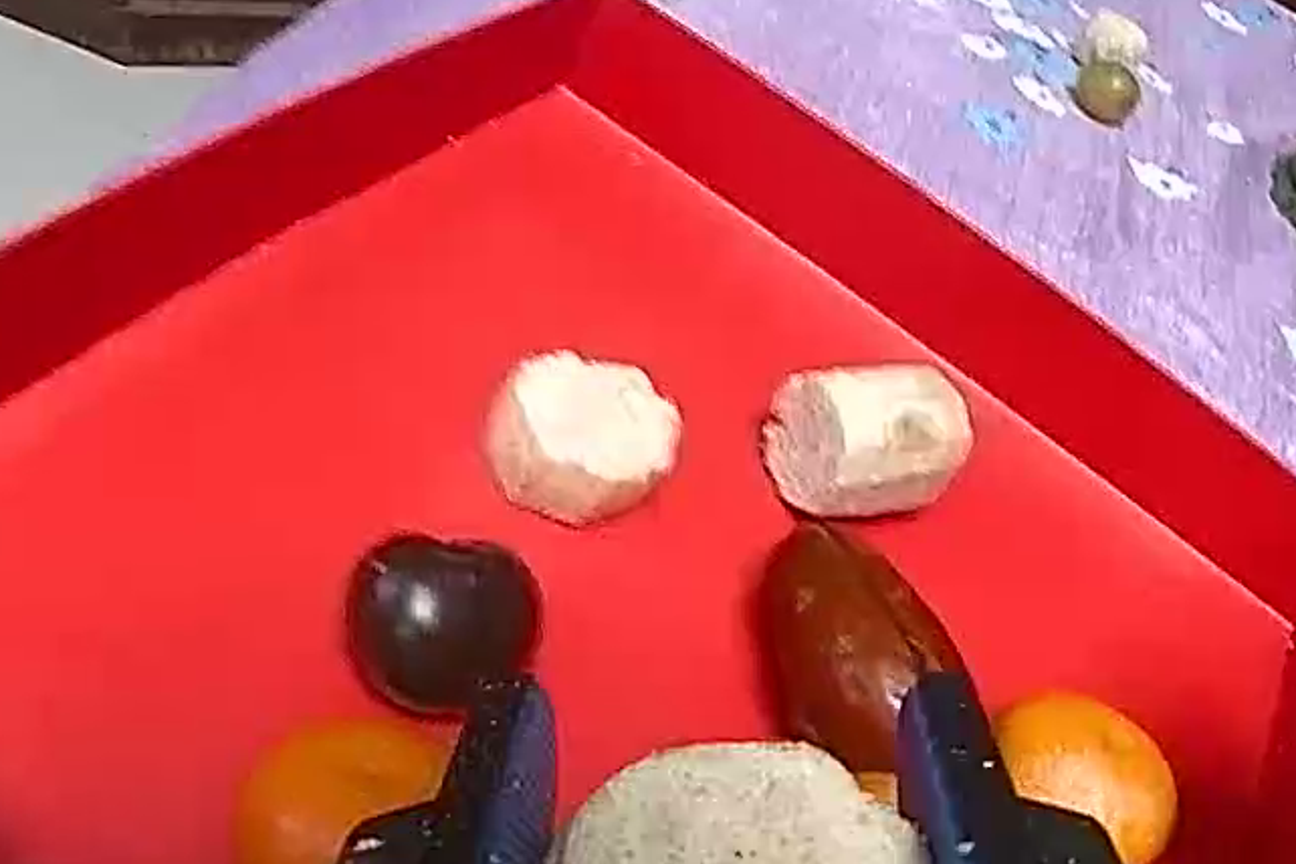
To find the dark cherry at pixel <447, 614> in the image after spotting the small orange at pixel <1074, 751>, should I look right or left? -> left
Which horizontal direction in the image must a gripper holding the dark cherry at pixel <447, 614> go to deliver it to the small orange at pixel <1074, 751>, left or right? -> right
